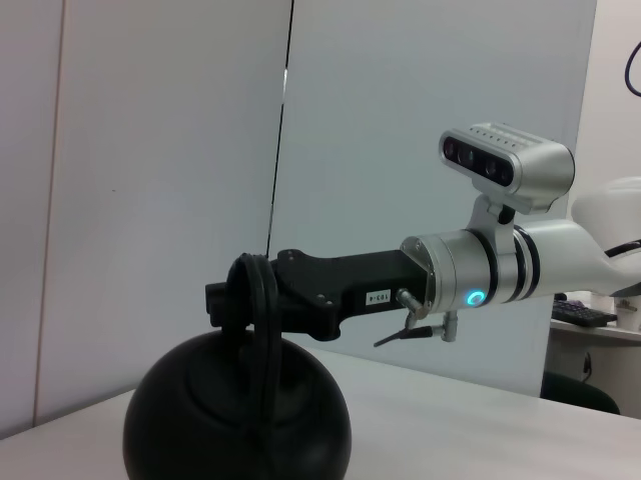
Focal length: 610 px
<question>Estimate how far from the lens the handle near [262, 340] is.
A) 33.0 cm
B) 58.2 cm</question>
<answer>A) 33.0 cm</answer>
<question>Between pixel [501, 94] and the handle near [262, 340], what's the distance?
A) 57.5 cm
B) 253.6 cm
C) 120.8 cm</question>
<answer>A) 57.5 cm</answer>
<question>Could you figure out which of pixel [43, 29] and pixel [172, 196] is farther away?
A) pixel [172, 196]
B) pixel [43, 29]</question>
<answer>A) pixel [172, 196]</answer>
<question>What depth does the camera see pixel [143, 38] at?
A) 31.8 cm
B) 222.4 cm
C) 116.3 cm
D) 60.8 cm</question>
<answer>D) 60.8 cm</answer>
